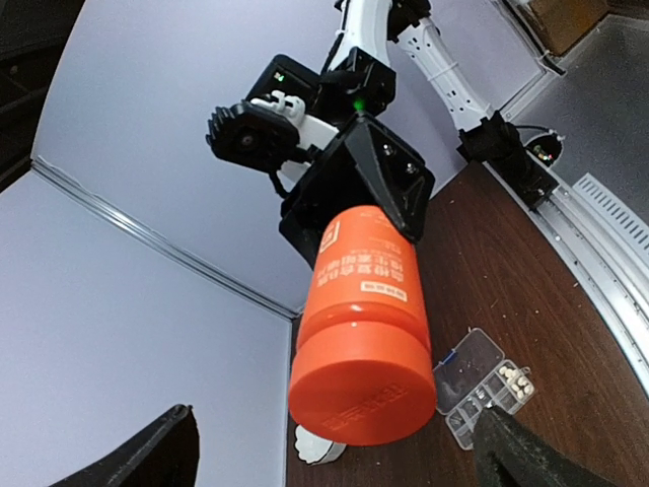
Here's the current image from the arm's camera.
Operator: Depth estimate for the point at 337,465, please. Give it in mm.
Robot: 567
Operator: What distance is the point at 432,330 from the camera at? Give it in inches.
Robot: 22.6
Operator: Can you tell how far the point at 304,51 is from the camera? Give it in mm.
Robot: 621
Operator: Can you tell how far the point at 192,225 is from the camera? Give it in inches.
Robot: 35.0
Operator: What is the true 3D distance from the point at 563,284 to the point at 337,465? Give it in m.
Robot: 0.506
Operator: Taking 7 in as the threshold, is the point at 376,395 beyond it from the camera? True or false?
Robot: False
